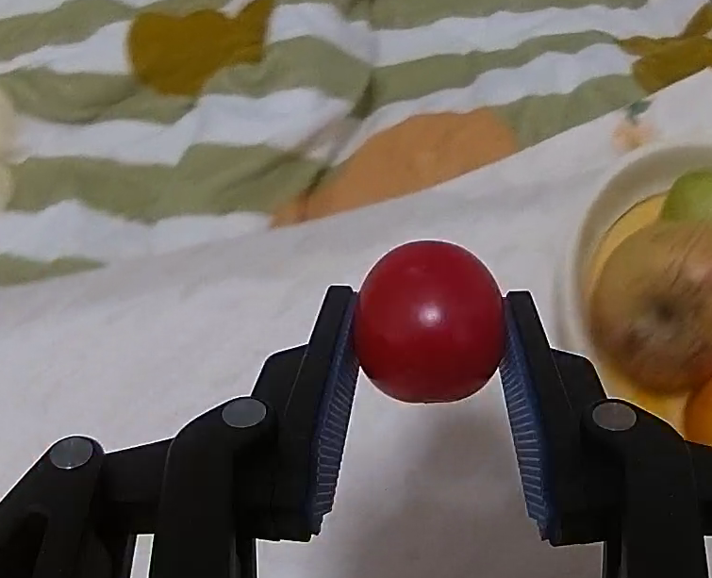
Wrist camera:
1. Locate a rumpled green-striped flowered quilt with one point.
(209,34)
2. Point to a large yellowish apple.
(671,307)
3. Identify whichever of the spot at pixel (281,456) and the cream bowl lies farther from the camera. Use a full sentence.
Seen from the camera, of the spot at pixel (281,456) and the cream bowl the further one is the cream bowl.
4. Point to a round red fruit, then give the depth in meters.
(428,322), 0.103 meters
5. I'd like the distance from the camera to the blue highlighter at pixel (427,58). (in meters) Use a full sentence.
I can't tell, because I don't see any blue highlighter.
